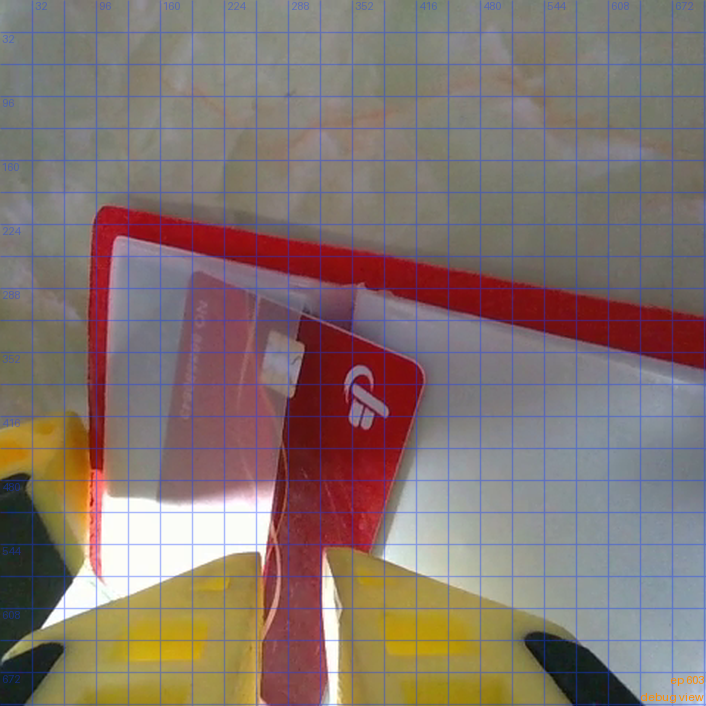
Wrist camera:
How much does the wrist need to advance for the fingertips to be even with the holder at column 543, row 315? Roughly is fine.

1 cm

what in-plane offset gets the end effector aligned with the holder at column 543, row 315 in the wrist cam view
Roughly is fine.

4 cm to the right; 4 cm up

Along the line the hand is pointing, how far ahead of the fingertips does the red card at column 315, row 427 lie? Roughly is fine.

2 cm

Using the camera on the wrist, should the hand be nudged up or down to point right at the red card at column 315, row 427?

up

